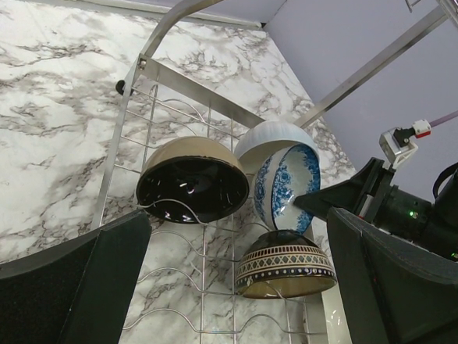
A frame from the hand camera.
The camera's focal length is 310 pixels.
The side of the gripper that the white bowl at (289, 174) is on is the right.
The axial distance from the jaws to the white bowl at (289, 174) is 18.8 cm.
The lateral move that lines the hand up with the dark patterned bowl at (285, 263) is 3.9 cm right.
